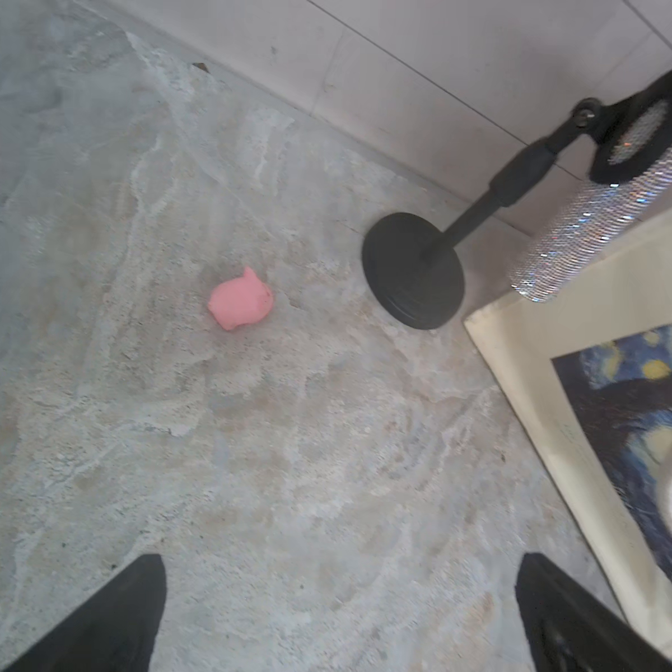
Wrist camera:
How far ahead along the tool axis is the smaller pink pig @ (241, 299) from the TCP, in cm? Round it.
Roughly 18 cm
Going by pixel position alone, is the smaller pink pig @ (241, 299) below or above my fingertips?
Above
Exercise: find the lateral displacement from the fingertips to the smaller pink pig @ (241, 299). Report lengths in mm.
Left 70 mm
